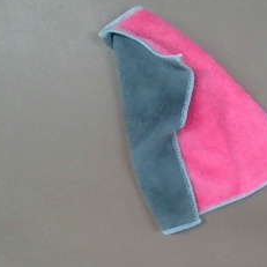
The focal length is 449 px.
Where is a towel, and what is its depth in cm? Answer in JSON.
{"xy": [190, 122], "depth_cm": 50.1}
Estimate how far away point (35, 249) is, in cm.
53.9
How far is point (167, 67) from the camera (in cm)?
47.8
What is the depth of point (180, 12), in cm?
48.1
